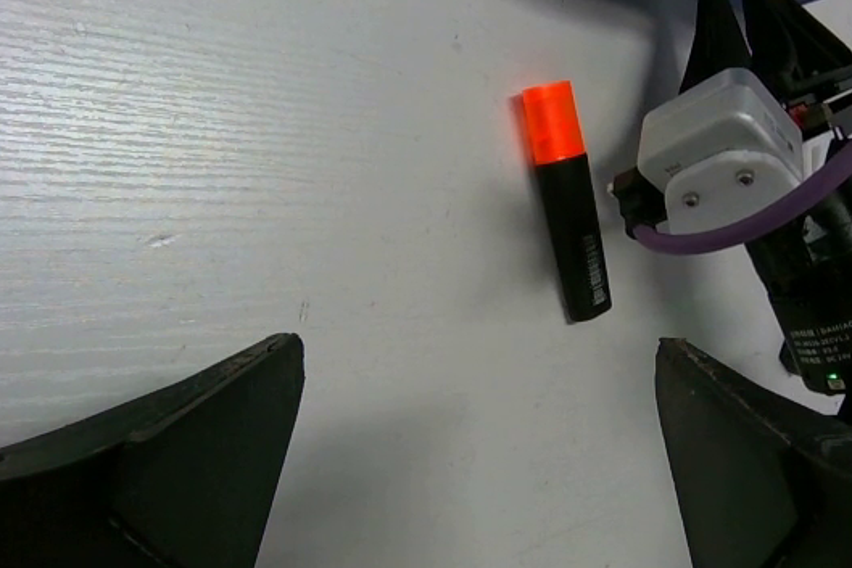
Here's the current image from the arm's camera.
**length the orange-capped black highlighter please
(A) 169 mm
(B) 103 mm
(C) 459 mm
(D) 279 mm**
(B)

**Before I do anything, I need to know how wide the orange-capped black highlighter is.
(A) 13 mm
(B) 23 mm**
(B)

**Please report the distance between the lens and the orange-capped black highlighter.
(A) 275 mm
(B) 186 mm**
(A)

